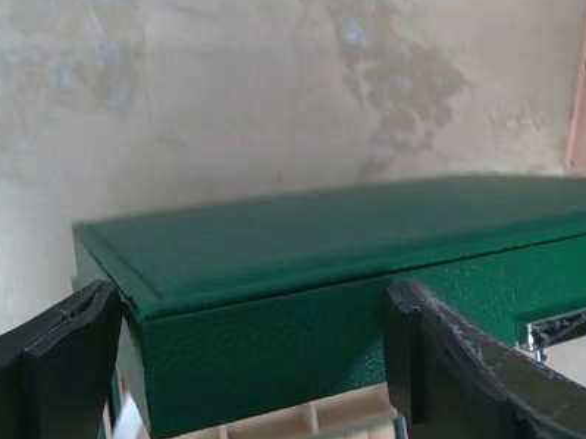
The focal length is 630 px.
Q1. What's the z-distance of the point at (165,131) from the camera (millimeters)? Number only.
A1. 362

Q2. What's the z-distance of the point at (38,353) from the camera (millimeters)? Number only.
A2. 98

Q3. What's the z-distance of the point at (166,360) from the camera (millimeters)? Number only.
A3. 134

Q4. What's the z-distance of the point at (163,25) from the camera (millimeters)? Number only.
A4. 363

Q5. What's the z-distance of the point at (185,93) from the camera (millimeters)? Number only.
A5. 367

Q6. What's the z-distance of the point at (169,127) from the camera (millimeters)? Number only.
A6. 363

